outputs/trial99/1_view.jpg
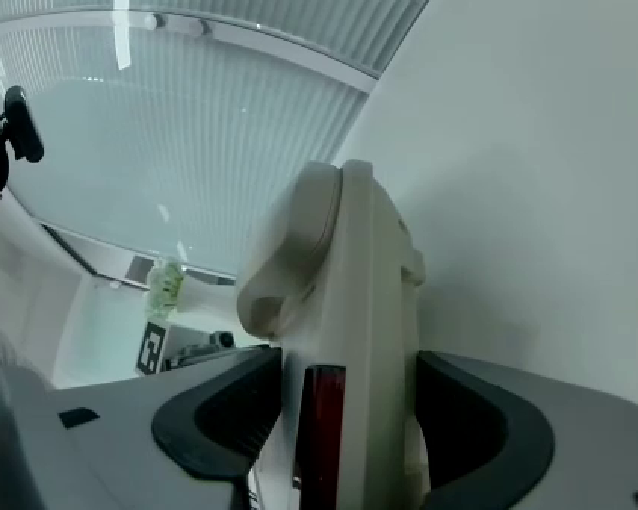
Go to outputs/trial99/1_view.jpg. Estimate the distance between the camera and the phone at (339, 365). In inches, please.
2.3
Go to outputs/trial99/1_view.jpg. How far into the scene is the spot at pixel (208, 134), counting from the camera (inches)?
17.4
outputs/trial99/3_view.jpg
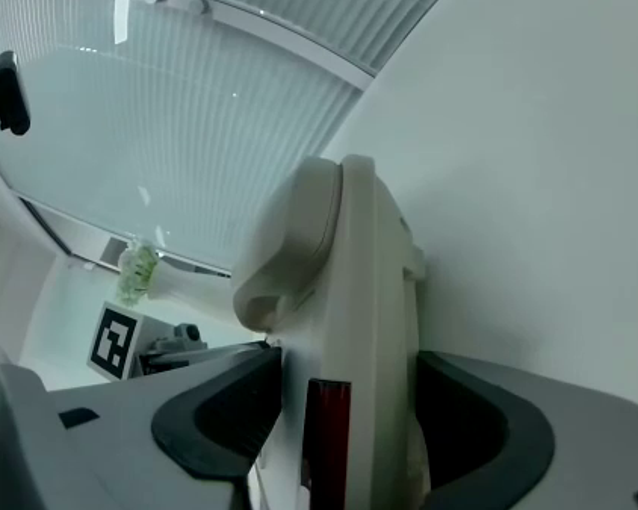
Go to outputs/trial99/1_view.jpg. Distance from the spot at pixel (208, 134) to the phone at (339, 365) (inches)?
21.3
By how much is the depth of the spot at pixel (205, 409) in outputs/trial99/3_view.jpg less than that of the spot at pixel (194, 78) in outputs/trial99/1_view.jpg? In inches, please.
11.2
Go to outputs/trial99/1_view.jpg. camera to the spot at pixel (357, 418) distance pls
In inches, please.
2.1
